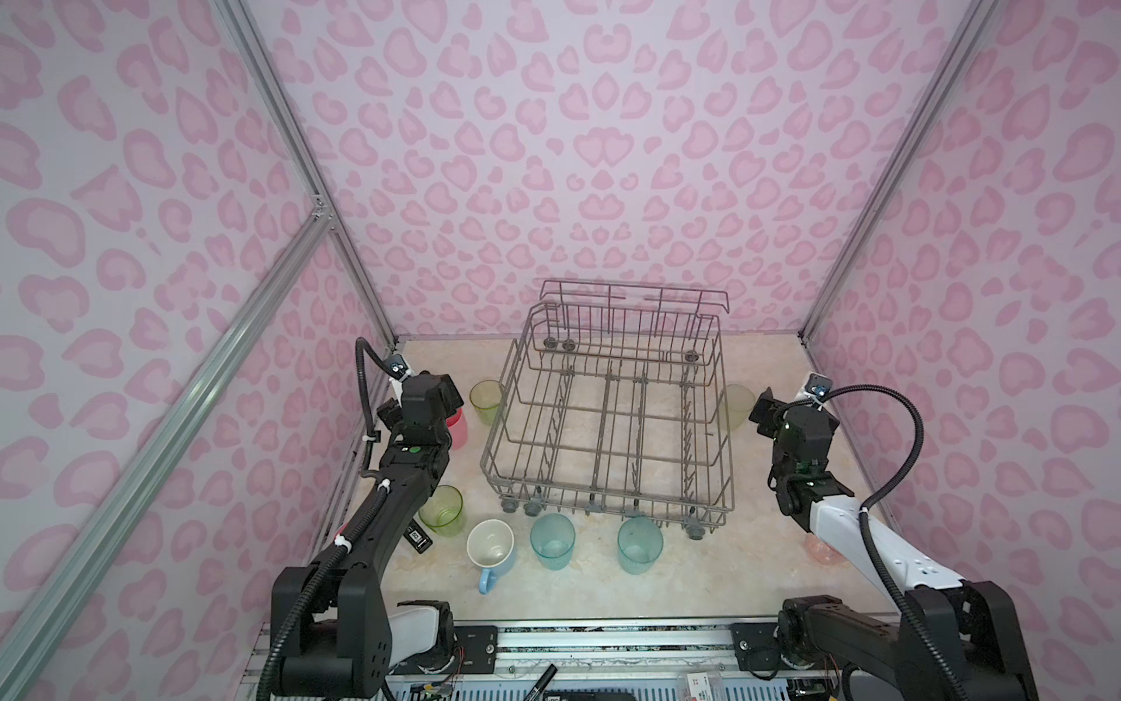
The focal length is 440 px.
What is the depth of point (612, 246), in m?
1.05
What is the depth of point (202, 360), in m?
0.65
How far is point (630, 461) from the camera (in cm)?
94.5
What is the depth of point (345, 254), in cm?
102.0
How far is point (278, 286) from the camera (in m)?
0.77
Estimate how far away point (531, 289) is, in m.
1.15
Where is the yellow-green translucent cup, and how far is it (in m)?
(487, 408), 0.980 m
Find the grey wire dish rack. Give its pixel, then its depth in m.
(609, 396), 1.052 m
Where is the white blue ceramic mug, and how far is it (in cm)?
(487, 538), 78.1 cm
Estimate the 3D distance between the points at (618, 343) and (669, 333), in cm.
13.9
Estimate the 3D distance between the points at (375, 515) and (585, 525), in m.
0.48
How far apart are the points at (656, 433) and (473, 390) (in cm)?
43.9
